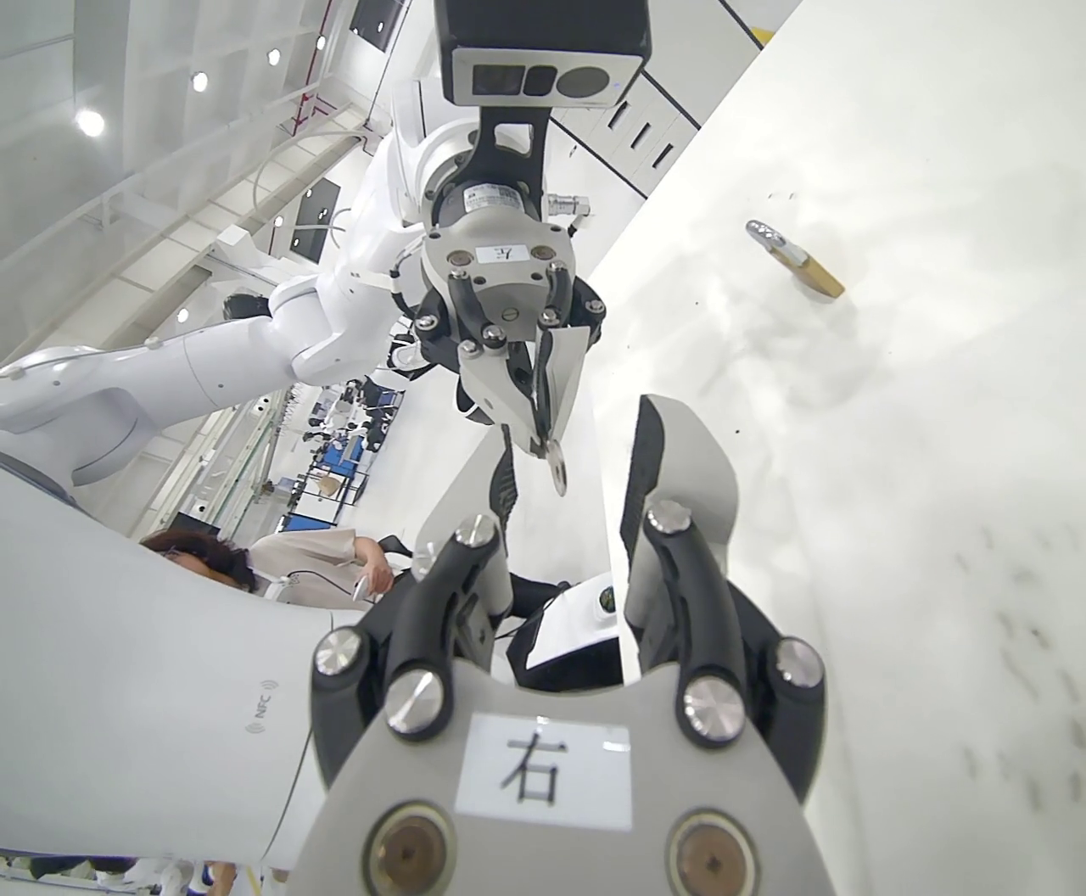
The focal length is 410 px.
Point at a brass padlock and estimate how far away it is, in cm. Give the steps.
Location: (796, 257)
Opposite edges: (751, 220), (837, 298)
Size in pixels = √((837 − 751)² + (298 − 220)²) = 116 px
True size ≈ 6.9 cm
Depth = focal length × true size ÷ size in pixels = 410 × 6.9 ÷ 116 = 24.4 cm
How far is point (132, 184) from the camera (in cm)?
346.7
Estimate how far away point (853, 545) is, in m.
0.18
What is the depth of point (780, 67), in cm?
35.9
